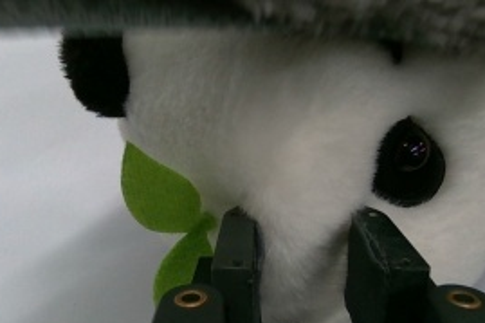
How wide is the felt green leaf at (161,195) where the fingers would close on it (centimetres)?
about 2.5 cm
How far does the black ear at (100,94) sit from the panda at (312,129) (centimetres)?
about 6.3 cm
